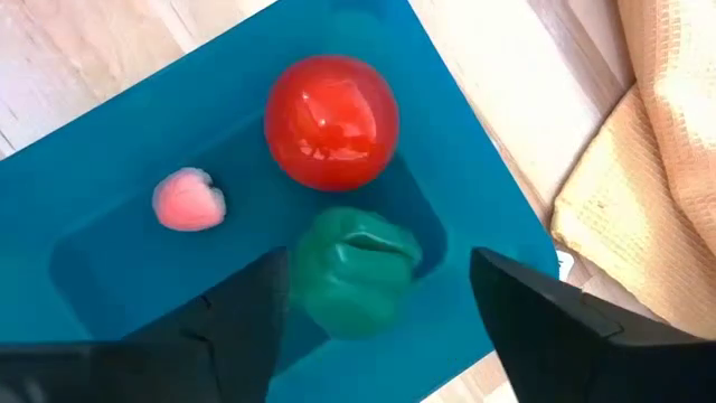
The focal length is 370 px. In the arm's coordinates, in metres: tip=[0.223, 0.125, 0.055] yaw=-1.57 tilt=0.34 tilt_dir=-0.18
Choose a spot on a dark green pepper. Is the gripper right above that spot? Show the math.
Dark green pepper: at (357, 269)
Going straight down, the gripper lands at: (380, 250)
Gap right in the image ≈ -0.008 m
Gap up in the image ≈ -0.006 m
Image right, in the arm's axes = (cos(yaw), sin(yaw)) = (cos(-1.57), sin(-1.57)) = (0.001, -1.000)
Image up, in the arm's axes = (-sin(yaw), cos(yaw)) = (1.000, 0.001)
Move = gap right · image right + gap up · image up = -0.008 · (0.001, -1.000) + (-0.006) · (1.000, 0.001) = (-0.006, 0.008) m
New position = tip + move = (0.223, 0.125) + (-0.006, 0.008) = (0.217, 0.133) m
Length of the move = √((-0.006)² + 0.008²) = 0.010 m
Lined up (within 0.02 m)? 0.010 < 0.02, so yes
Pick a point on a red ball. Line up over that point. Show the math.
Red ball: at (331, 121)
Going straight down, the gripper lands at: (380, 250)
Gap right in the image ≈ -0.017 m
Gap up in the image ≈ 0.045 m
Image right, in the arm's axes = (cos(yaw), sin(yaw)) = (cos(-1.57), sin(-1.57)) = (0.001, -1.000)
Image up, in the arm's axes = (-sin(yaw), cos(yaw)) = (1.000, 0.001)
Move = gap right · image right + gap up · image up = -0.017 · (0.001, -1.000) + 0.045 · (1.000, 0.001) = (0.045, 0.017) m
New position = tip + move = (0.223, 0.125) + (0.045, 0.017) = (0.268, 0.142) m
Length of the move = √(0.045² + 0.017²) = 0.048 m
Lined up already (within 0.02 m)? 0.048 ≥ 0.02, so no
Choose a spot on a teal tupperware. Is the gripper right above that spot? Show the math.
Teal tupperware: at (101, 168)
Going straight down, the gripper lands at: (380, 250)
Gap right in the image ≈ -0.121 m
Gap up in the image ≈ 0.031 m
Image right, in the arm's axes = (cos(yaw), sin(yaw)) = (cos(-1.57), sin(-1.57)) = (0.001, -1.000)
Image up, in the arm's axes = (-sin(yaw), cos(yaw)) = (1.000, 0.001)
Move = gap right · image right + gap up · image up = -0.121 · (0.001, -1.000) + 0.031 · (1.000, 0.001) = (0.031, 0.121) m
New position = tip + move = (0.223, 0.125) + (0.031, 0.121) = (0.254, 0.246) m
Length of the move = √(0.031² + 0.121²) = 0.125 m
Lined up (within 0.02 m)? 0.125 ≥ 0.02, so no
